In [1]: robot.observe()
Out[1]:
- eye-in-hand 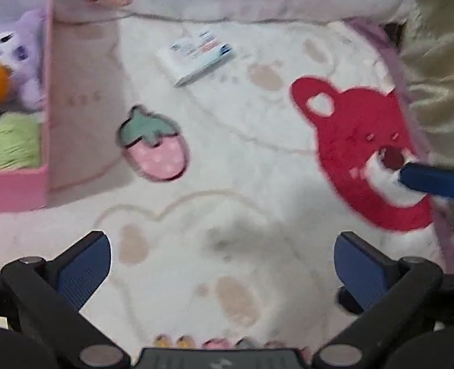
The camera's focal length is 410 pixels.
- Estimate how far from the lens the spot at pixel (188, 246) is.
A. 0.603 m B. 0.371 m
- B
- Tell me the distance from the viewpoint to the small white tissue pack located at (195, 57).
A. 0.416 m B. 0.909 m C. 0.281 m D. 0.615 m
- A
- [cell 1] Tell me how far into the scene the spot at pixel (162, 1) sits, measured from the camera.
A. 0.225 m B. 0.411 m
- B
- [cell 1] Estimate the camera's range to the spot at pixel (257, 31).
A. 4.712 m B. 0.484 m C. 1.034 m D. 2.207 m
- B
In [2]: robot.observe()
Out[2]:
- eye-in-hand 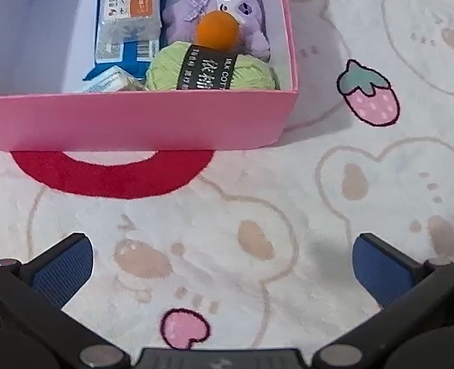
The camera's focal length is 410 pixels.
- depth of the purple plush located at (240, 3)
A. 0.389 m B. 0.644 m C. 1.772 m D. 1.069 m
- A
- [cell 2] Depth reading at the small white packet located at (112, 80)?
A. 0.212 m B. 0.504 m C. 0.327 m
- C
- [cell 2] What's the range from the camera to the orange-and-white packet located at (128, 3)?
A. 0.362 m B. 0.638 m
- A
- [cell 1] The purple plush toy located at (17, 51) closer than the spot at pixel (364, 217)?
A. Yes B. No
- A
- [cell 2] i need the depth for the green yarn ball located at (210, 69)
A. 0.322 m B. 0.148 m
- A
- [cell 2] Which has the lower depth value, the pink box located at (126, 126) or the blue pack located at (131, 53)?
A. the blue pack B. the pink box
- B
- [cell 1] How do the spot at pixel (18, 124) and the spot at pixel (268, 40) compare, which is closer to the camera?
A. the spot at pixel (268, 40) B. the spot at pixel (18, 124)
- B
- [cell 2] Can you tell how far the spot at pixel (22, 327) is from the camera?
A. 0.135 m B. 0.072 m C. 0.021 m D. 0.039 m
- B
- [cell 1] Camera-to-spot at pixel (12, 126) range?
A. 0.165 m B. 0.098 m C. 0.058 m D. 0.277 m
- D
